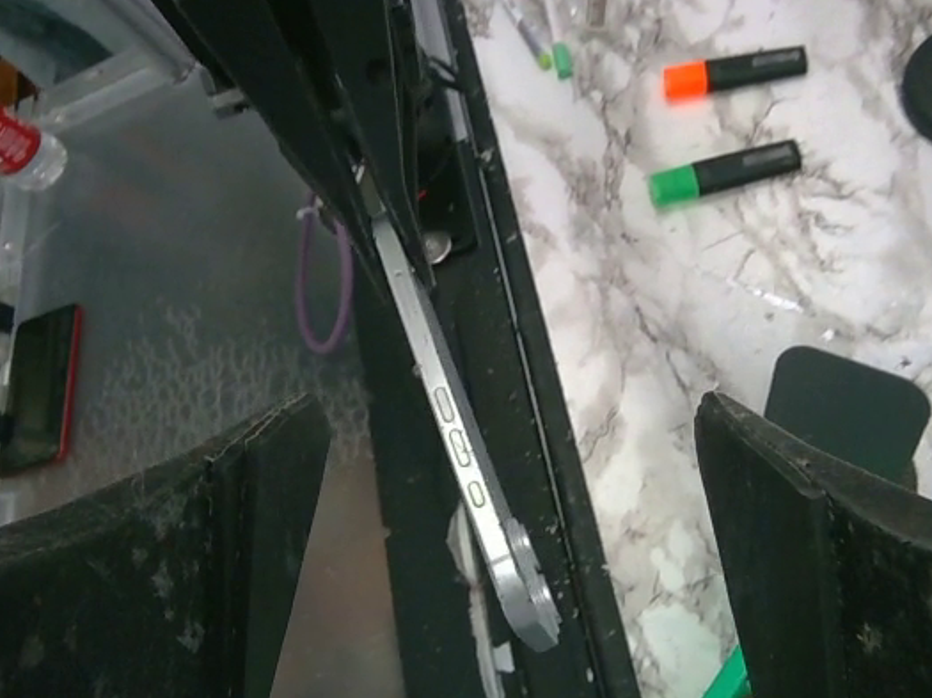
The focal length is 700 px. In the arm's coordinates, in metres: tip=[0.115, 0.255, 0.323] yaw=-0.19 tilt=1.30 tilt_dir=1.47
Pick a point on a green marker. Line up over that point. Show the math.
Green marker: pixel (680, 185)
Going straight down, the gripper lands at: (682, 544)
Error right in the image ≈ 0.025 m
Error up in the image ≈ 0.243 m
Image right, in the arm's axes = (cos(yaw), sin(yaw)) = (cos(-0.19), sin(-0.19)) = (0.982, -0.189)
Image up, in the arm's axes = (-sin(yaw), cos(yaw)) = (0.189, 0.982)
Move = error right · image right + error up · image up = 0.025 · (0.982, -0.189) + 0.243 · (0.189, 0.982) = (0.070, 0.234) m
Target = tip + move = (0.115, 0.255) + (0.070, 0.234) = (0.185, 0.489) m
Length of the move = √(0.070² + 0.234²) = 0.244 m
Lined up already (within 0.02 m)? 0.244 ≥ 0.02, so no
